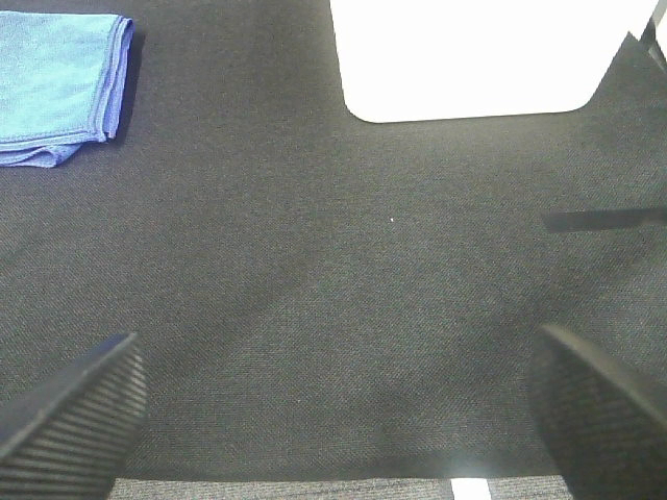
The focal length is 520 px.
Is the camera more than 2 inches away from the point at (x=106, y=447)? Yep.
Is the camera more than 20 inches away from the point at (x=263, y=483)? Nope.
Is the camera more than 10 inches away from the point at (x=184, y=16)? Yep.
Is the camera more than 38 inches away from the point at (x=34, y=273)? Nope.
